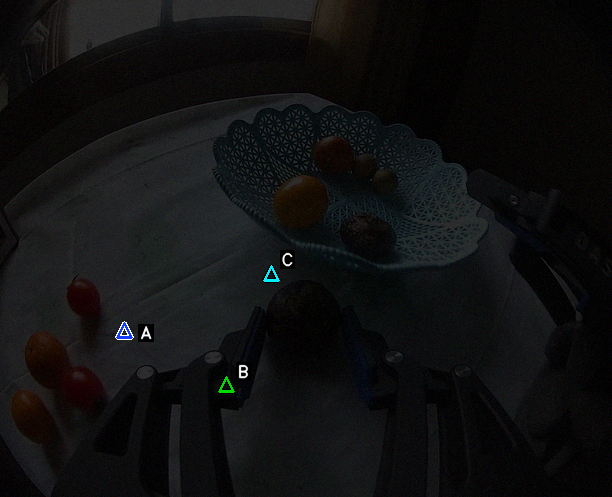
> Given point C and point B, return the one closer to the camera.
Point B
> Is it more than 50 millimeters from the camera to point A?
Yes
